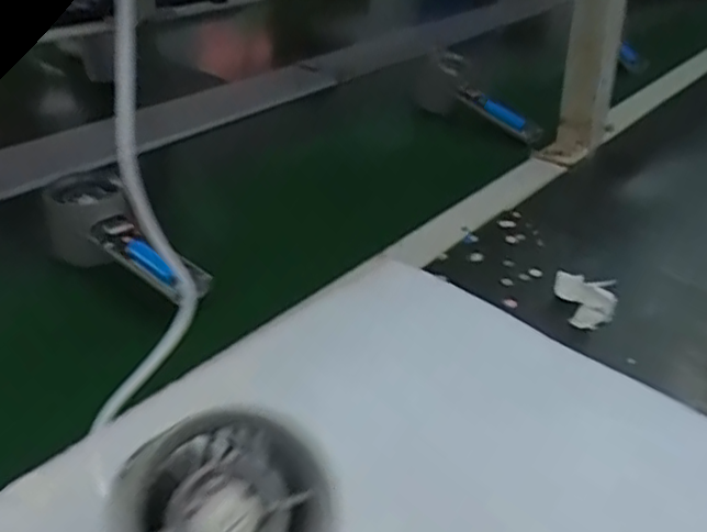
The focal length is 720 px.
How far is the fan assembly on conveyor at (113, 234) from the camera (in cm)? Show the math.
Edge pixels: (58, 178), (175, 304)
Physical size ≈ 12.3 cm
Size in pixels = √((175 - 58)² + (304 - 178)²) = 172 px
Distance = focal length × physical size / size in pixels = 720 × 12.3 / 172 = 51.5 cm
